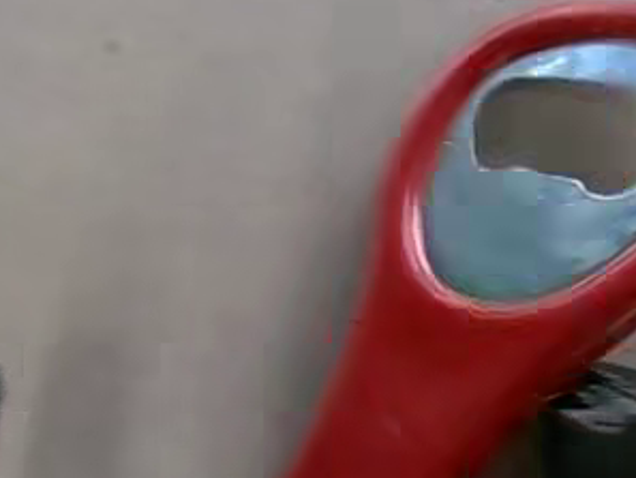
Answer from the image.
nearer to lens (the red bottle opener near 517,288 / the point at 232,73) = The red bottle opener near 517,288
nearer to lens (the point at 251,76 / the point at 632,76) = The point at 632,76
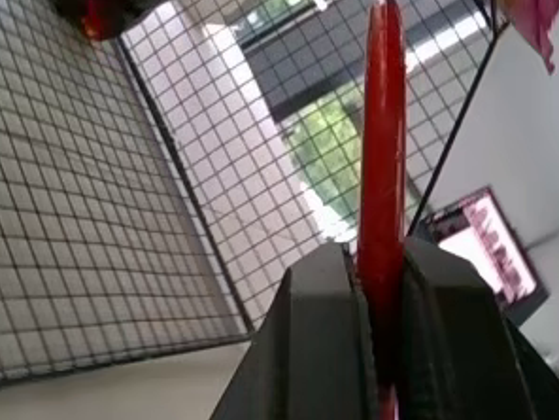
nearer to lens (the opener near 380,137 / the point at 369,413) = The point at 369,413
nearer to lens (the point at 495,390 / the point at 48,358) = The point at 495,390
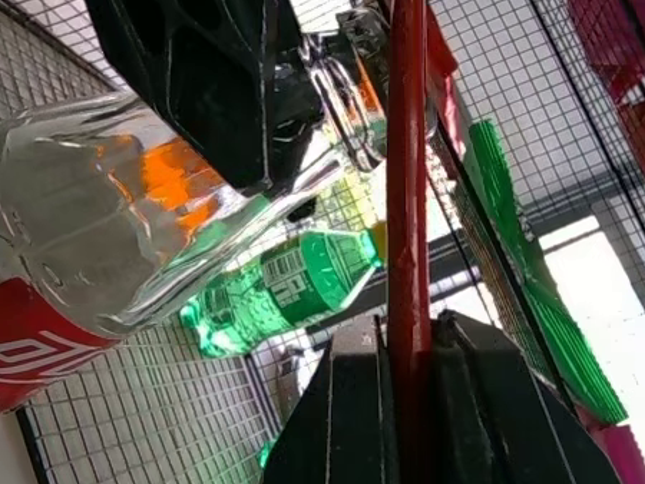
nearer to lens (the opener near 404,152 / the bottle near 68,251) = The opener
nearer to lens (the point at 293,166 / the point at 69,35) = The point at 293,166
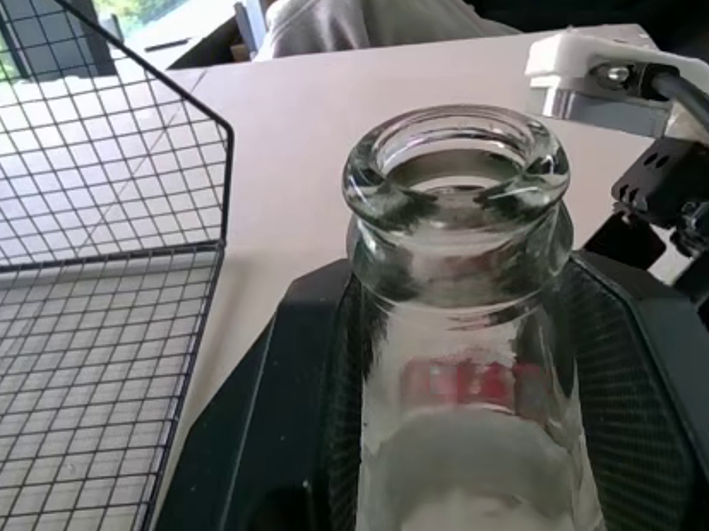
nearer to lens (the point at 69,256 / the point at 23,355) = The point at 23,355
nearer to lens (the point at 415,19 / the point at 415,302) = The point at 415,302
